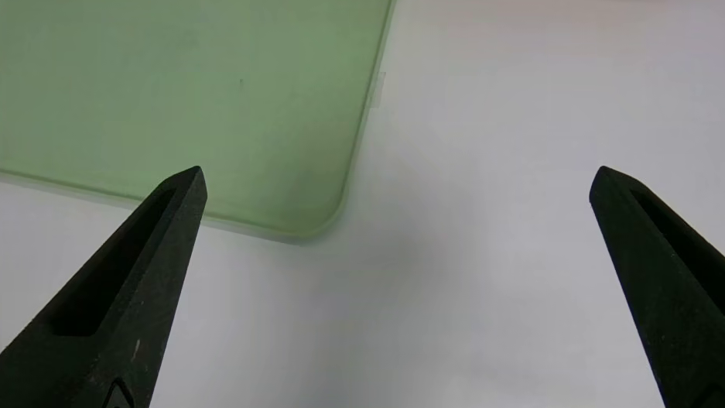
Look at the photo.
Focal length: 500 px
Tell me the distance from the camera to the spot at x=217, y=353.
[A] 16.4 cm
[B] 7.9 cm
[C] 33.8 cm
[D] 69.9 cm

[C] 33.8 cm

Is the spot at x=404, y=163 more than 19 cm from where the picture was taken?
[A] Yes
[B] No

[A] Yes

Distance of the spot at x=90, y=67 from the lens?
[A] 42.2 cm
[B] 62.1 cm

[A] 42.2 cm

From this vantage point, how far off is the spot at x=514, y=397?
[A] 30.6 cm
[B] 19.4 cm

[A] 30.6 cm

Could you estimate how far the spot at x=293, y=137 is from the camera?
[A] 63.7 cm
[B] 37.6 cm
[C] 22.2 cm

[B] 37.6 cm

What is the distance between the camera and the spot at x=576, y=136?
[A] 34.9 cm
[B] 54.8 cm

[A] 34.9 cm

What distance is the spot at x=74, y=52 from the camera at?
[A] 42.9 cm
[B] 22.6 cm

[A] 42.9 cm

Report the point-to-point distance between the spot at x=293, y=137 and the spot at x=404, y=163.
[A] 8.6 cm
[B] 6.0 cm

[A] 8.6 cm

